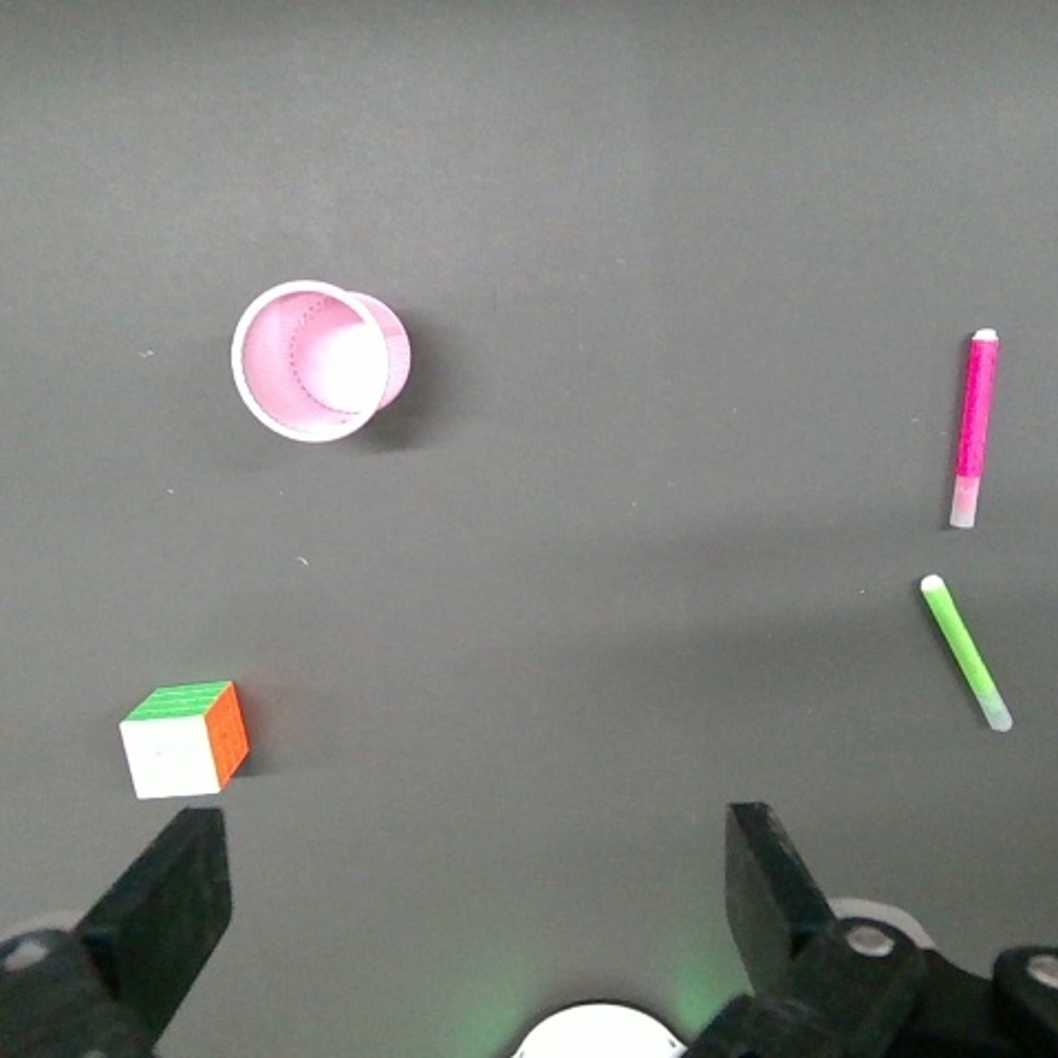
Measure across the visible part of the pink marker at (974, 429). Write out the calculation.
True size: about 13.4 cm
Edges: (963, 528), (987, 328)
Size in the image = sqrt((987 - 963)^2 + (528 - 328)^2) = 201 px
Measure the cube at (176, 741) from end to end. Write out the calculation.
True size: about 8.0 cm
Edges: (126, 750), (243, 731)
Size in the image = sqrt((243 - 126)^2 + (750 - 731)^2) = 119 px
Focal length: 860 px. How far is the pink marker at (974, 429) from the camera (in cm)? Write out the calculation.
Distance = focal length * true size / size in the image = 860 * 13.4 / 201 = 57.3 cm
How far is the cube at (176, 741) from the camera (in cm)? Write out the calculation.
Distance = focal length * true size / size in the image = 860 * 8.0 / 119 = 57.8 cm
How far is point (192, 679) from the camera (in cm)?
64.2
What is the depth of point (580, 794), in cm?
65.7
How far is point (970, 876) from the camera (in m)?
0.664
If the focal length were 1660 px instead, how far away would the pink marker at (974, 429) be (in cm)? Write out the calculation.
Distance = focal length * true size / size in the image = 1660 * 13.4 / 201 = 110.7 cm
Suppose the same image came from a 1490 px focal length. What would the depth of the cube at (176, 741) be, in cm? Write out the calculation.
Distance = focal length * true size / size in the image = 1490 * 8.0 / 119 = 100.2 cm
